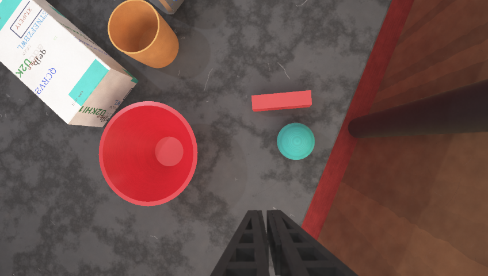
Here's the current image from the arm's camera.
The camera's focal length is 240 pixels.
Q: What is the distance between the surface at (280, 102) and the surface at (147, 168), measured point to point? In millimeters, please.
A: 171
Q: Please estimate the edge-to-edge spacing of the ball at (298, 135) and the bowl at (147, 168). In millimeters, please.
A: 84
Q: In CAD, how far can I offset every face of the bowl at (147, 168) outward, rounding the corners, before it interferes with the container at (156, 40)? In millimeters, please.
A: 50
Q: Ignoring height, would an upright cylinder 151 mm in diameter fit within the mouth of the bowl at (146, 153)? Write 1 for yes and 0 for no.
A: 0
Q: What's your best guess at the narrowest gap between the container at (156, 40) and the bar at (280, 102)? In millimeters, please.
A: 109
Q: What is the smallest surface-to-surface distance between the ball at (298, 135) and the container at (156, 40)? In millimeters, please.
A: 156
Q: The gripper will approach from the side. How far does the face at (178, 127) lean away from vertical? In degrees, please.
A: 30
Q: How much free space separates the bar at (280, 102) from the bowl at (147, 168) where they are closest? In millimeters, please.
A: 70
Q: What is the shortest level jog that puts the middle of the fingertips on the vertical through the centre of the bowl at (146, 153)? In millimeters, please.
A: 126
